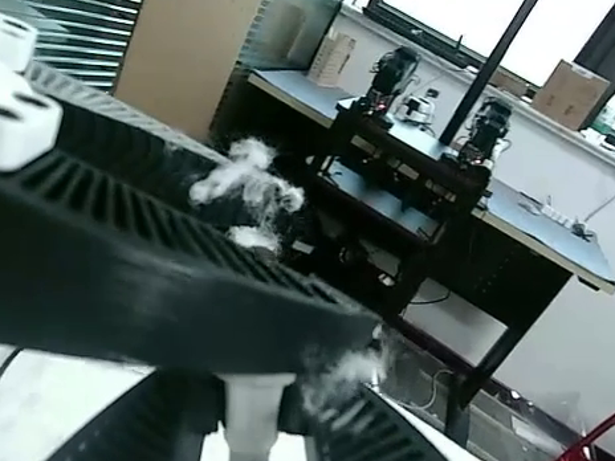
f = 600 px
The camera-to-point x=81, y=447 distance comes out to 9 centimetres.
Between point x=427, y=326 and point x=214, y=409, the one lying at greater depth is point x=427, y=326.
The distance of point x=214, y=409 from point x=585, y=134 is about 222 centimetres.
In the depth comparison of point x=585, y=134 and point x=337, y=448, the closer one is point x=337, y=448.
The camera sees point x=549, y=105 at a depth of 209 centimetres.
